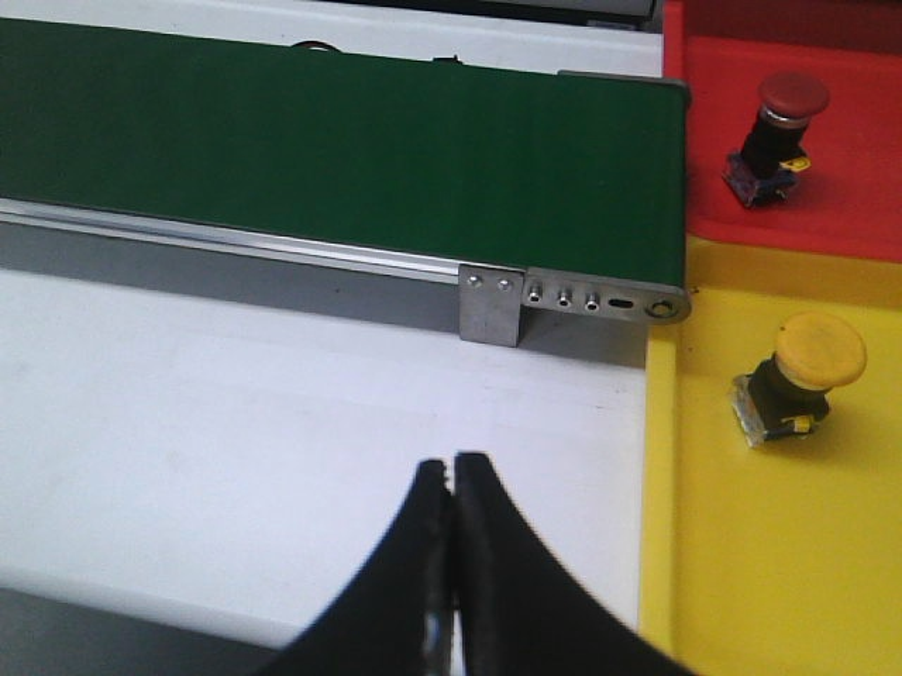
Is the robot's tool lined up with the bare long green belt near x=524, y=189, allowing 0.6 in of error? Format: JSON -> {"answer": false}
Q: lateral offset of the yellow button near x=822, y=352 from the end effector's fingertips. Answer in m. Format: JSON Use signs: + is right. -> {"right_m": 0.158}
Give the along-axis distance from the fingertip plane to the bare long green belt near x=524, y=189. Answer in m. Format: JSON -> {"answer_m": 0.275}
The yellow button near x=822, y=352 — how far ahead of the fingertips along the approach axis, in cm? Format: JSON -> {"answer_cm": 18.3}
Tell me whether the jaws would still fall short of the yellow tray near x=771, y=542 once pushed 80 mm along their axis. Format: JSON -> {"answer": true}
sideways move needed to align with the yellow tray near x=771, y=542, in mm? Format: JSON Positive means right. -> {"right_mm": 150}
